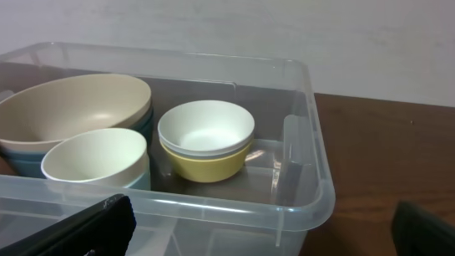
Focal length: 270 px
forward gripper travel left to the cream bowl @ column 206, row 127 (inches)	10.6
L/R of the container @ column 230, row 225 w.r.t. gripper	left
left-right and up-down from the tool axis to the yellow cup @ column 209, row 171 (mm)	left by 59; down by 114
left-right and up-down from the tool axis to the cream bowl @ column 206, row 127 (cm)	left by 7.5; down by 9.4
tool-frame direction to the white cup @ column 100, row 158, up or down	down
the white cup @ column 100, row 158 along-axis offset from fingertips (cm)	12.6
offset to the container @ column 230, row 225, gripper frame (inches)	left by 0.6; down by 1.8; forward by 1.6
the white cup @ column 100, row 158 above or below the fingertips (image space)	above
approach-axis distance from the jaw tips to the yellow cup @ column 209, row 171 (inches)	7.6
